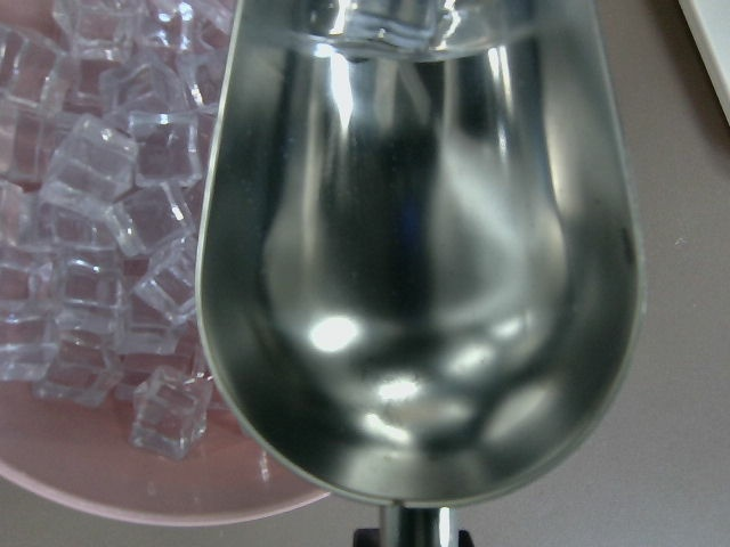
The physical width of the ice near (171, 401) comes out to 27 mm.
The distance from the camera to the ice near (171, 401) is 194 mm.
